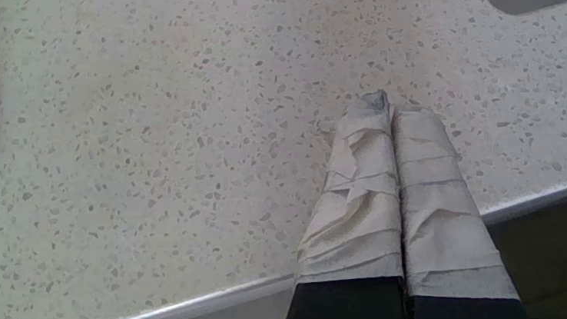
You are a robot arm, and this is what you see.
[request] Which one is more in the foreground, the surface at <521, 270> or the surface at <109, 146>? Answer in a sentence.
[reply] Weighing the surface at <521, 270> against the surface at <109, 146> for camera distance, the nearer is the surface at <109, 146>.
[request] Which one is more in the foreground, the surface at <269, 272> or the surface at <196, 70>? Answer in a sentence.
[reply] Weighing the surface at <269, 272> against the surface at <196, 70> for camera distance, the nearer is the surface at <269, 272>.
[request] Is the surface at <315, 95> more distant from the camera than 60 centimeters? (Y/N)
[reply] N
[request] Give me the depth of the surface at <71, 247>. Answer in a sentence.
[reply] In camera coordinates, the surface at <71, 247> has a depth of 25.4 centimeters.
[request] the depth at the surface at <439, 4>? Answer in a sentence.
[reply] From the viewpoint of this photo, the surface at <439, 4> is 27.0 centimeters away.
